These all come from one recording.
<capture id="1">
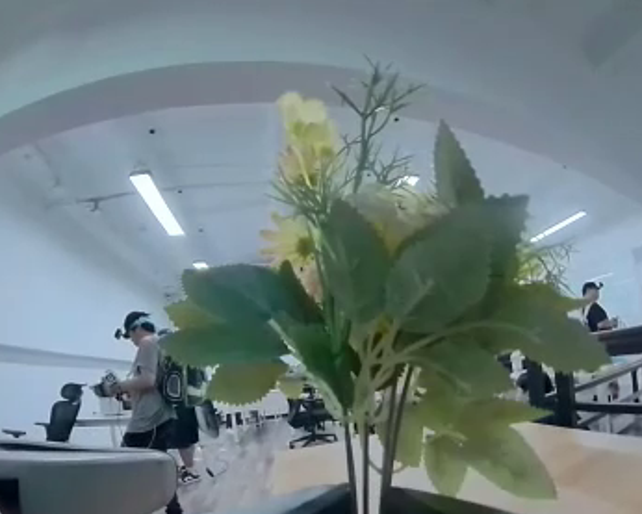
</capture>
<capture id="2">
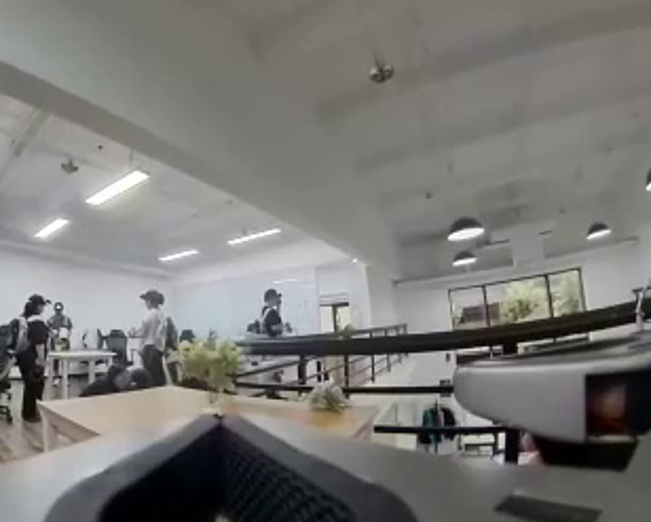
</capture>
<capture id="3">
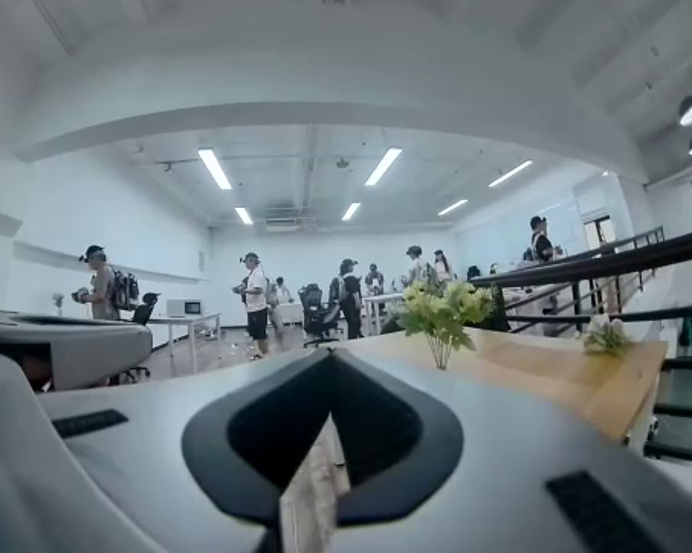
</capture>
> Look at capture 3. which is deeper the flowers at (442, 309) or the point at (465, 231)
The point at (465, 231).
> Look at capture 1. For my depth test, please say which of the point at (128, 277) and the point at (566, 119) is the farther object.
The point at (128, 277).
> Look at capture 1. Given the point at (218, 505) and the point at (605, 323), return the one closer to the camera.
The point at (218, 505).
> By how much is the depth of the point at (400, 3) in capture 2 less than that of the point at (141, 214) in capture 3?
0.49 m.
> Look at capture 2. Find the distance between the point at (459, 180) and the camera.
5.76 m.
